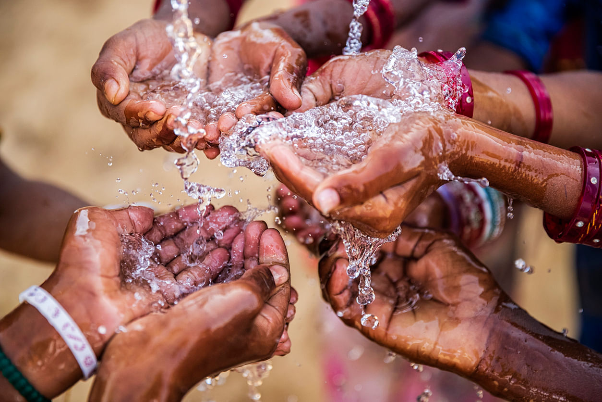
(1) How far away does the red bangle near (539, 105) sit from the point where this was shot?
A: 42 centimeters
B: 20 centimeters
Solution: A: 42 centimeters
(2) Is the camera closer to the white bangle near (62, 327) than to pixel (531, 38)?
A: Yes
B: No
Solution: A: Yes
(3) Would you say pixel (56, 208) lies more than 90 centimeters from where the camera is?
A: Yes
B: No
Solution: B: No
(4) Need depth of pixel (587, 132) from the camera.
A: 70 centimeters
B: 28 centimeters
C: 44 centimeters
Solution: C: 44 centimeters
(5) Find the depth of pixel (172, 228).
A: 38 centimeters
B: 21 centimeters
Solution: A: 38 centimeters
